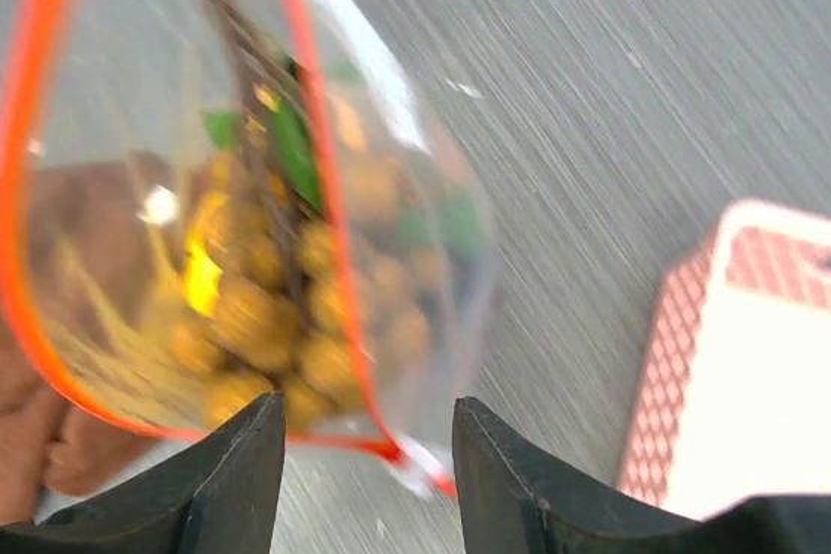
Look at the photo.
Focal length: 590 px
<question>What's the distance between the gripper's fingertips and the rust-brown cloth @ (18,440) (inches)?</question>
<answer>10.3 in</answer>
